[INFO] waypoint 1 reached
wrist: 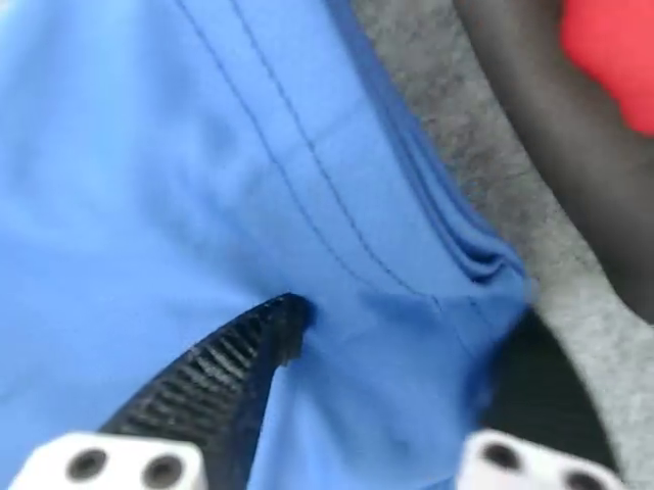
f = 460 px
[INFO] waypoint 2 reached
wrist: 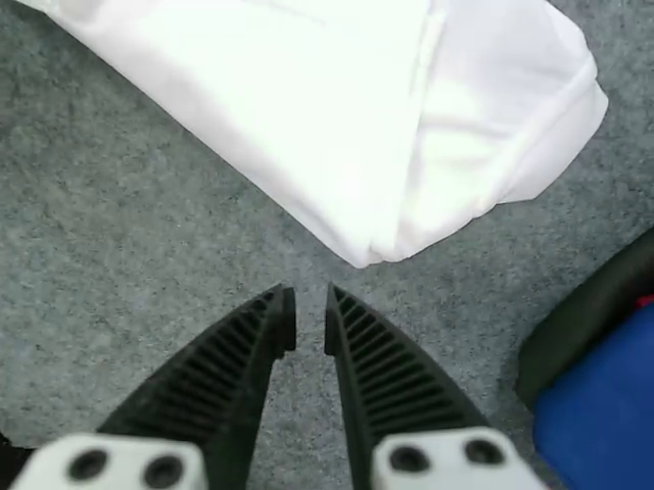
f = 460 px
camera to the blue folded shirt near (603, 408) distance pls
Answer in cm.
18.1 cm.
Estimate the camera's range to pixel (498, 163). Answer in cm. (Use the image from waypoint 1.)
Roughly 9.2 cm from the viewpoint.
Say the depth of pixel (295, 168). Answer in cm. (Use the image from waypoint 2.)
Roughly 17.2 cm.
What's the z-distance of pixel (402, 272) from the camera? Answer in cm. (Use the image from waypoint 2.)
Somewhere near 20.9 cm.
